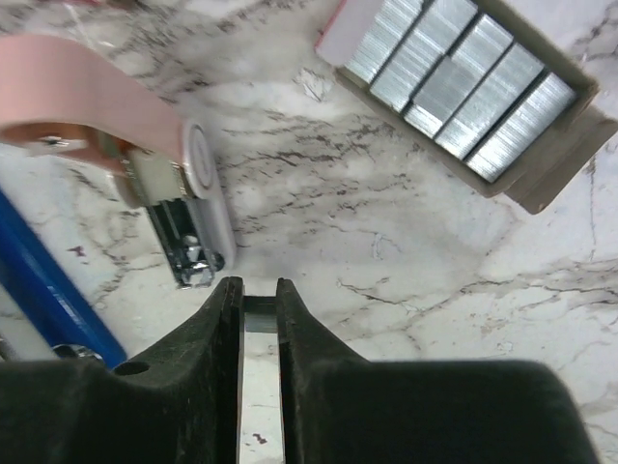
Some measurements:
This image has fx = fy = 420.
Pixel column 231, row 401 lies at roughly 10 cm from the camera.
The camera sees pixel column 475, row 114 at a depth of 13 cm.
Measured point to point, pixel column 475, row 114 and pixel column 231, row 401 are 11 cm apart.
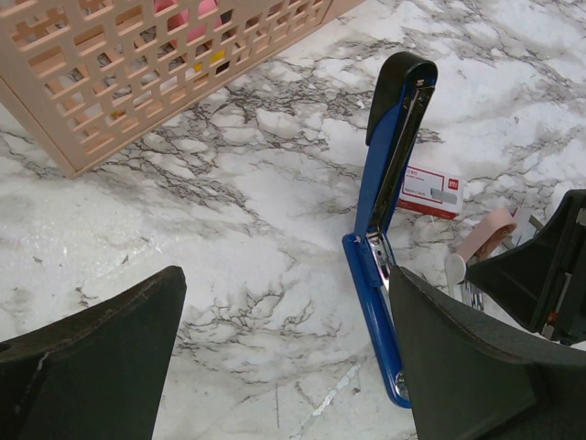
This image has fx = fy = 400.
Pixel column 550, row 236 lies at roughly 26 cm from the camera.
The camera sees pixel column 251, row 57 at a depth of 32 cm.
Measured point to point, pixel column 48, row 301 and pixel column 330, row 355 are 21 cm apart.
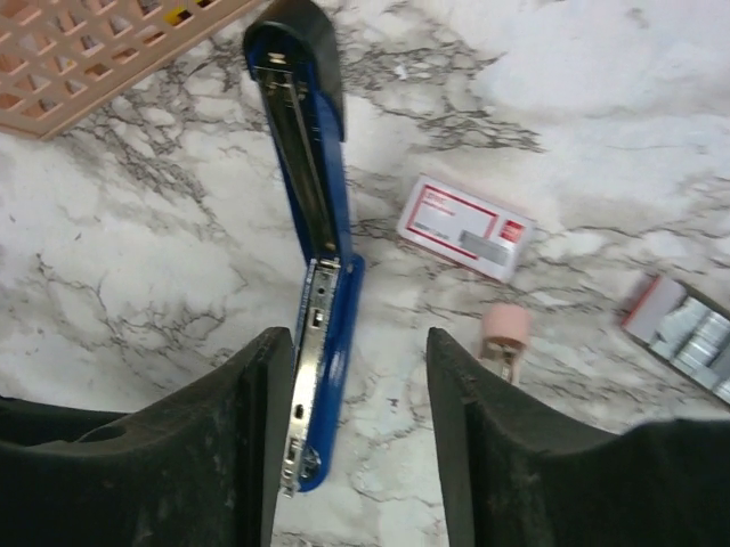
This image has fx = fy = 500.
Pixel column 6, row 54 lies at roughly 26 cm from the camera.
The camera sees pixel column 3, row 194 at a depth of 35 cm.
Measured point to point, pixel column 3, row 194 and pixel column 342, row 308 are 26 cm apart.
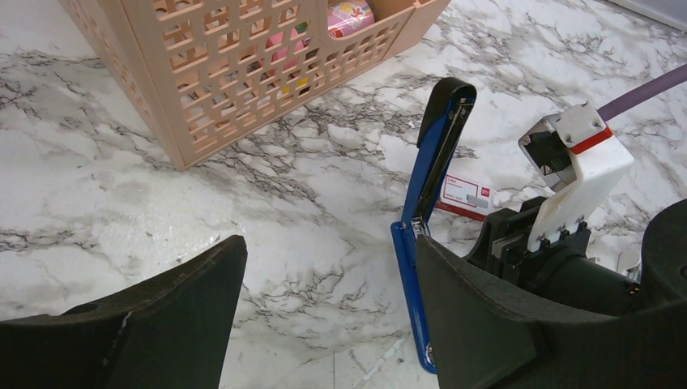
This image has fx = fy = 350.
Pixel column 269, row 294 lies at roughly 31 cm from the camera.
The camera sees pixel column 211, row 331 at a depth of 11 cm.
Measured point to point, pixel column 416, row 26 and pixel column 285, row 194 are 23 cm apart.
